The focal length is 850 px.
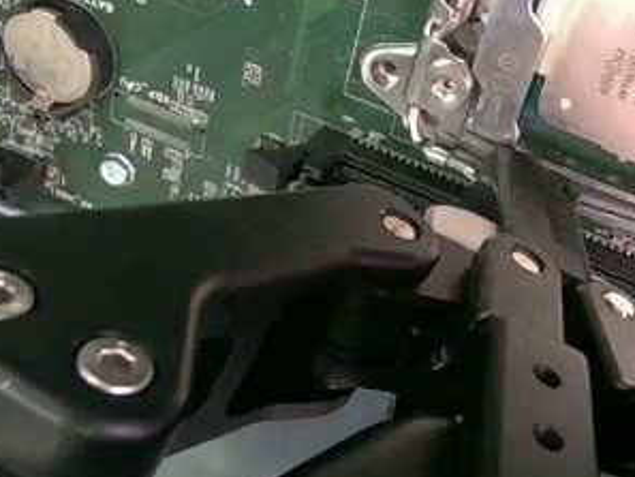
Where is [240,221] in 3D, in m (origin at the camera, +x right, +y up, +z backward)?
(-0.009, 0.002, -0.102)

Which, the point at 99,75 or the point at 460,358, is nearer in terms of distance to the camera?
the point at 460,358

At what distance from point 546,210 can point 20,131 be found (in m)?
0.12

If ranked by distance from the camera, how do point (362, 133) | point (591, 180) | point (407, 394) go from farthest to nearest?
point (362, 133) → point (591, 180) → point (407, 394)

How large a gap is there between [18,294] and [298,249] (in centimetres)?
3.3

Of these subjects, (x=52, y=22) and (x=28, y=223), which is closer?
(x=28, y=223)

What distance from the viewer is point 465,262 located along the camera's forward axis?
123mm

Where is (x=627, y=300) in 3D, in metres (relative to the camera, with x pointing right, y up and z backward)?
(0.048, -0.010, -0.127)

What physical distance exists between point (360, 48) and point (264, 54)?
20 mm

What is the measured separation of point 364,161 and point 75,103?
0.203 feet

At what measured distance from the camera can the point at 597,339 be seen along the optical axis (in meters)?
0.11

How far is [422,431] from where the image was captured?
89 mm

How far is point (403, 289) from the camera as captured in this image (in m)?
0.11

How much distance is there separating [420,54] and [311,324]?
6.0 centimetres

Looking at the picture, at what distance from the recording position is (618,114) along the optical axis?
5.28 inches

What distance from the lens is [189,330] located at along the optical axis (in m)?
0.08

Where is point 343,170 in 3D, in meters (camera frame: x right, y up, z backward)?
(0.005, 0.013, -0.164)

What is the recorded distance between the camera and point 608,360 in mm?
109

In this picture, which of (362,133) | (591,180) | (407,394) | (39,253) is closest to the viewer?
(39,253)

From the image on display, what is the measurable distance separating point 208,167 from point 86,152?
0.100 ft

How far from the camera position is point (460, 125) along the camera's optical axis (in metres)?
0.15

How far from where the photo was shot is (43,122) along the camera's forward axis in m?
0.20
